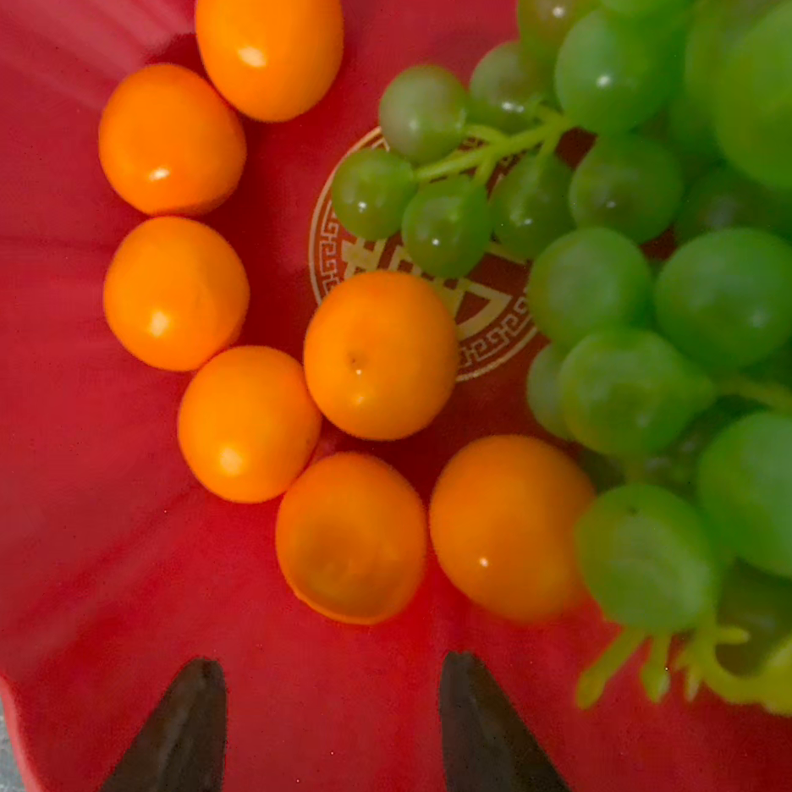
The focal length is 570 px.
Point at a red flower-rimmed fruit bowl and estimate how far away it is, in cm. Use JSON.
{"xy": [62, 558], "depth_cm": 12.8}
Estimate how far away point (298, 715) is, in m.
0.121
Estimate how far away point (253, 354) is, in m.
0.123
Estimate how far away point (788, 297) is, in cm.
7.5
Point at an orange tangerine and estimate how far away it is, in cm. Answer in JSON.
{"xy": [349, 530], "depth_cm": 11.2}
